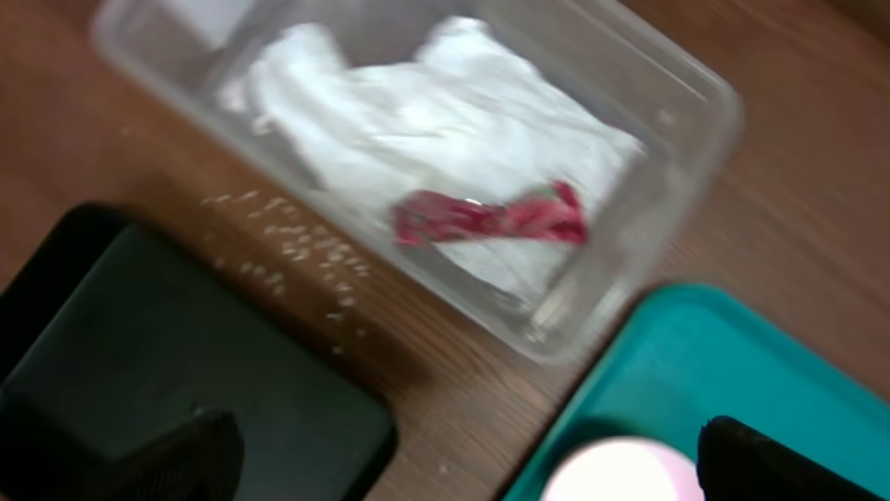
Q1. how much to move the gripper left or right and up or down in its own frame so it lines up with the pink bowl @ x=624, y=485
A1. right by 10.6 cm, down by 21.2 cm

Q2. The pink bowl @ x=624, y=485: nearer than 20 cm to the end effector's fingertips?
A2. nope

